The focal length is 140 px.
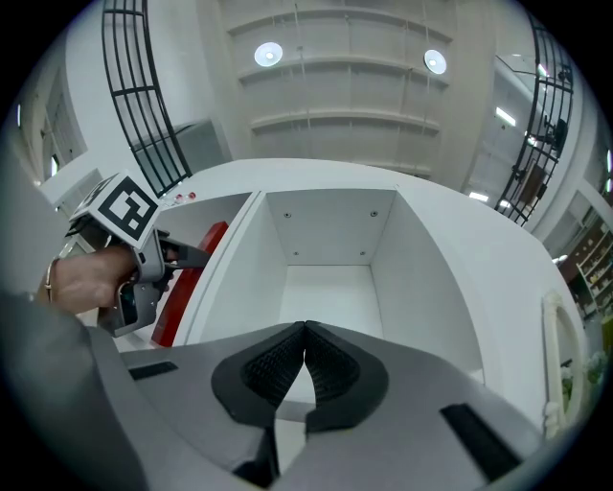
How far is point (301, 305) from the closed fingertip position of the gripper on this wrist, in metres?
0.281

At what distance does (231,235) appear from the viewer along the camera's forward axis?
19.7cm

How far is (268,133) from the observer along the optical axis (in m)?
3.498

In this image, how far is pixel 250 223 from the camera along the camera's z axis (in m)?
0.216

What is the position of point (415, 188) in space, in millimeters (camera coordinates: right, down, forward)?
(733, -411, 804)

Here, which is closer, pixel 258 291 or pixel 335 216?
pixel 258 291

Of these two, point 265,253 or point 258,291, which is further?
point 265,253

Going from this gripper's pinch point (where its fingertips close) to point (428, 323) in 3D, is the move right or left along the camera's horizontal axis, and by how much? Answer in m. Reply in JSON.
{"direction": "right", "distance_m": 0.171}

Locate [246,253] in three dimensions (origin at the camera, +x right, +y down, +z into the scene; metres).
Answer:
(-0.087, 0.006, 0.204)

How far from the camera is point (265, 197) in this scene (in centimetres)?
27.6

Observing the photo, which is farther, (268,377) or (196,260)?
(196,260)

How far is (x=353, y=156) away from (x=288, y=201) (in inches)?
187.54

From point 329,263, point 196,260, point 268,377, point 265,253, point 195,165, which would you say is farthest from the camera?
point 195,165

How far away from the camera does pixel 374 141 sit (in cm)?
348.8

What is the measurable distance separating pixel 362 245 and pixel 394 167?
524.4 cm

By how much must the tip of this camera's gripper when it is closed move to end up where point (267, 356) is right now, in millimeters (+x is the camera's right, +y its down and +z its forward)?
(-13, 3, -42)

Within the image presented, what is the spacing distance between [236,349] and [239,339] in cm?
1.1

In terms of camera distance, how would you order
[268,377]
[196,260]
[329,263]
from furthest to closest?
[329,263]
[196,260]
[268,377]

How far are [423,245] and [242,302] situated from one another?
269mm

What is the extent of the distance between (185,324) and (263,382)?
11.3 cm

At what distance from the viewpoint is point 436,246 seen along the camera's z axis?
15.0cm

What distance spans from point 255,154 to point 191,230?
15.313ft

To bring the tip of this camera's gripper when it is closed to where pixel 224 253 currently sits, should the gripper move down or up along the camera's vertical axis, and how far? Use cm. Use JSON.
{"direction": "up", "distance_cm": 4.8}

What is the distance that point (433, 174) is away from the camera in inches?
146.16

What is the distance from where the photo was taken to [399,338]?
217 mm

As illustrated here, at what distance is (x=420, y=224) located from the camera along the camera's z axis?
184mm

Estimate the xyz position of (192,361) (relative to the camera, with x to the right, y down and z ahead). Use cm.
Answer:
(-5.1, 5.0, 4.5)
